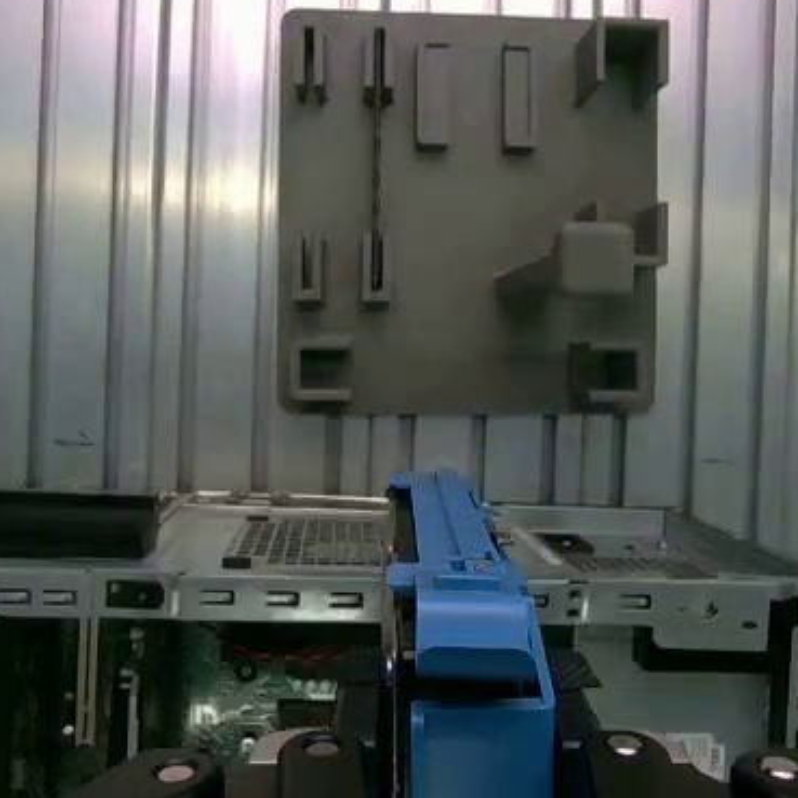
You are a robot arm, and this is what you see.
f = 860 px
Q1. Estimate the grey parts holder's real width, not how big it looks in the image. (in millimetres)
A1. 202

